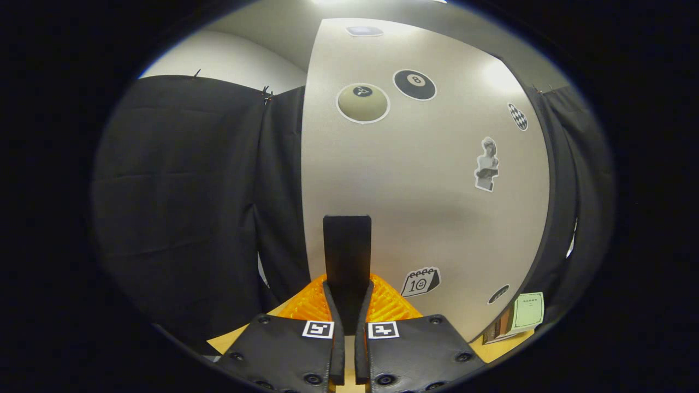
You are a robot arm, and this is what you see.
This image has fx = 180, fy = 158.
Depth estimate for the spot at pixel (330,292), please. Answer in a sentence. The spot at pixel (330,292) sits about 0.099 metres away.
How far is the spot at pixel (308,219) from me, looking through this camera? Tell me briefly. Looks like 0.140 metres.
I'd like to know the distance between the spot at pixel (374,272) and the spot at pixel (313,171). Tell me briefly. Straight line: 0.113 metres.
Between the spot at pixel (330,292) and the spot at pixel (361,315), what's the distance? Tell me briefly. Best guess: 0.033 metres.
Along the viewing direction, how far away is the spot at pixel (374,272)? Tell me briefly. About 0.145 metres.
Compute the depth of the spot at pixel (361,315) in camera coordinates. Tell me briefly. Around 0.073 metres.
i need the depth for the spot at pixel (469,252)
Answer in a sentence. Its depth is about 0.132 metres.
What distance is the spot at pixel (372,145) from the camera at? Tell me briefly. Roughly 0.131 metres.
